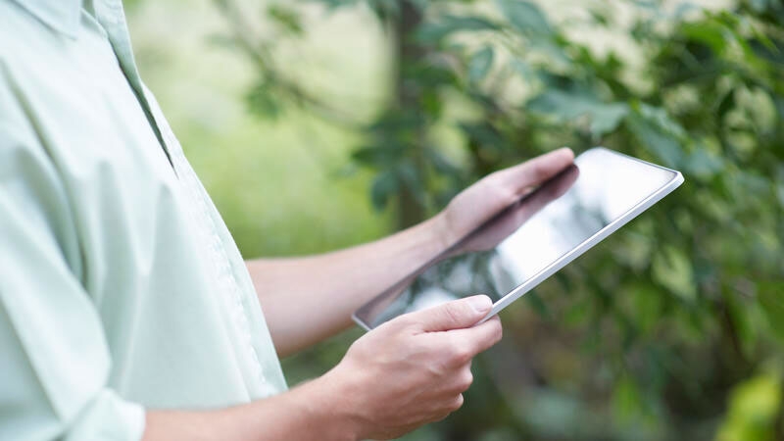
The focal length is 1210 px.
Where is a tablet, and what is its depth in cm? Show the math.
Location: (530, 235)
Opposite edges: (363, 326), (674, 171)
Apparent span = sqrt((674 - 363)^2 + (326 - 171)^2) = 347 px
True span: about 23.5 cm
Depth = focal length * true span / apparent span = 1210 * 23.5 / 347 = 81.9 cm
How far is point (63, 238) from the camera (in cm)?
61.0
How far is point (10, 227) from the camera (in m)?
0.586
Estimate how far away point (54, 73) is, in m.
0.616
